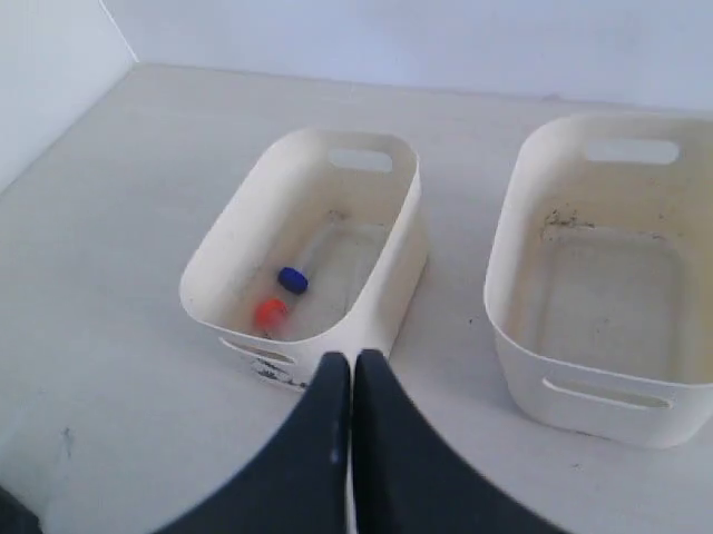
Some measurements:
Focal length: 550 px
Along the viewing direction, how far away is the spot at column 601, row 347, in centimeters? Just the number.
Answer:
50.7
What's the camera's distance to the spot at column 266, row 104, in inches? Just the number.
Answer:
35.9
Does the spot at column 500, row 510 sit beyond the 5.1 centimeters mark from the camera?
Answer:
Yes.
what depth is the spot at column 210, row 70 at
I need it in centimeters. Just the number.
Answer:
103.1
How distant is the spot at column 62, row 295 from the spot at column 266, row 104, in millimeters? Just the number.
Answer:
424
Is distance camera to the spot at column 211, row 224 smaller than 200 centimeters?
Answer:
Yes.
